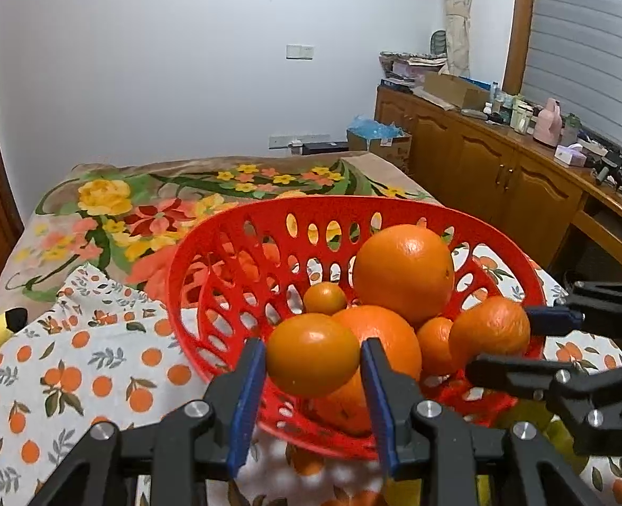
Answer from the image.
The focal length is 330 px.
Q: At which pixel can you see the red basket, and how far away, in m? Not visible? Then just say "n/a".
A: (x=213, y=330), 0.194 m
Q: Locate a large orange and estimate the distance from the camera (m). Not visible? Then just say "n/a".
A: (x=403, y=272), 0.215 m
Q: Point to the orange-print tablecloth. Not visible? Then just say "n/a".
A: (x=70, y=388)
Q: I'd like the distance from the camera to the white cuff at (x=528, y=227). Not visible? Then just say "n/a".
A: n/a
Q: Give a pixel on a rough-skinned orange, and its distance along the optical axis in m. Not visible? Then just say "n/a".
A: (x=491, y=325), 0.135 m
